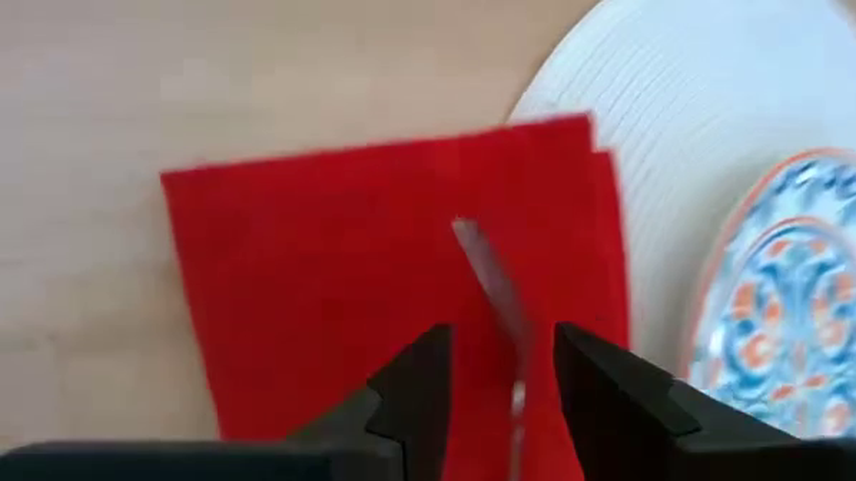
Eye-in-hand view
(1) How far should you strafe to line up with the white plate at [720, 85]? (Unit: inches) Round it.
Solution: 4 in right.
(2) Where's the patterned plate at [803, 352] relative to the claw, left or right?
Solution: Right.
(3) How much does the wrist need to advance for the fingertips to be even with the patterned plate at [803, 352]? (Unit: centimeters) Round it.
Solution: Roughly 9 cm.
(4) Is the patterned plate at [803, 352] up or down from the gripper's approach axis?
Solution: Down.
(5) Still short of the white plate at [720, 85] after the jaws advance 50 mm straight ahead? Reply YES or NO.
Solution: YES.
